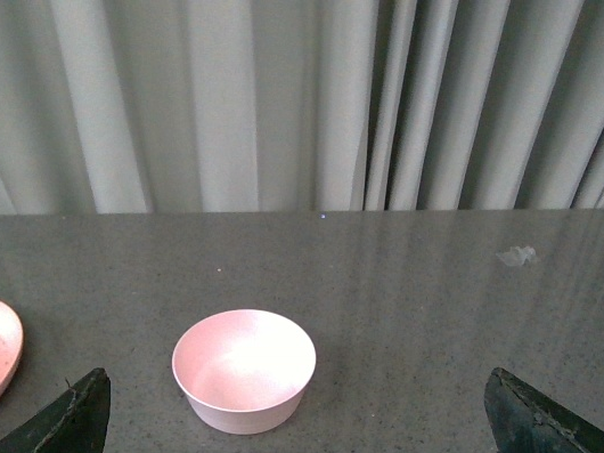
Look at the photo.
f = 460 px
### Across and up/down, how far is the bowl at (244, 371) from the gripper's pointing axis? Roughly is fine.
You'd move 2 centimetres to the left and 22 centimetres down.

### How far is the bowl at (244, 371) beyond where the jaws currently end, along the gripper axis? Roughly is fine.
About 25 centimetres along the axis.

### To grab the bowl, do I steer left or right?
Left, as far as I can tell.

